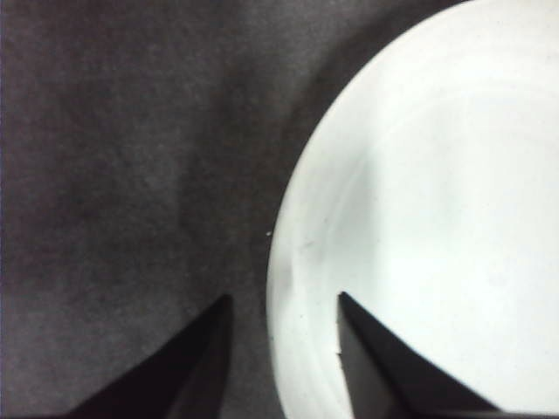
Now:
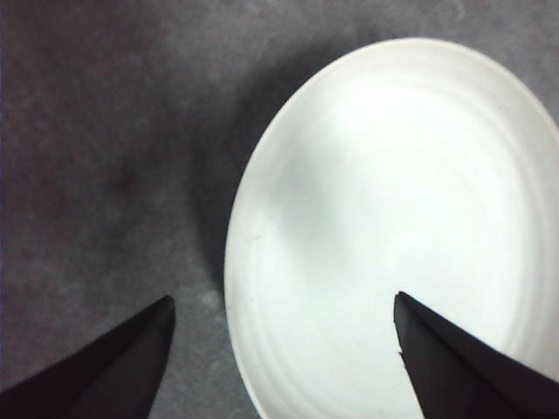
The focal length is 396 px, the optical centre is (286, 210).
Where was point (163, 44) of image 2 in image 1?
out of view
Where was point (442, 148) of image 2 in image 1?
out of view
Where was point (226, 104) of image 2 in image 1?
out of view
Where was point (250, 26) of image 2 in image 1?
out of view
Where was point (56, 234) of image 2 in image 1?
out of view
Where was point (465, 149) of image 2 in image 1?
out of view
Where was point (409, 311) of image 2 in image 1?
on the gripper
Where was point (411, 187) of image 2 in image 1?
out of view
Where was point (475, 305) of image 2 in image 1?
out of view
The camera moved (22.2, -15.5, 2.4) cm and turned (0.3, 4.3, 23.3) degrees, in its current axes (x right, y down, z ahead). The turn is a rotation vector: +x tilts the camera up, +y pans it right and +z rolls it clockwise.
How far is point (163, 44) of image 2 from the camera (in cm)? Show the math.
Same point in image 1: out of view, so can't triangulate
Depth ≈ 18.2 cm
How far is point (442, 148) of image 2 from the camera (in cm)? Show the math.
Same point in image 1: out of view, so can't triangulate
Depth ≈ 21.7 cm
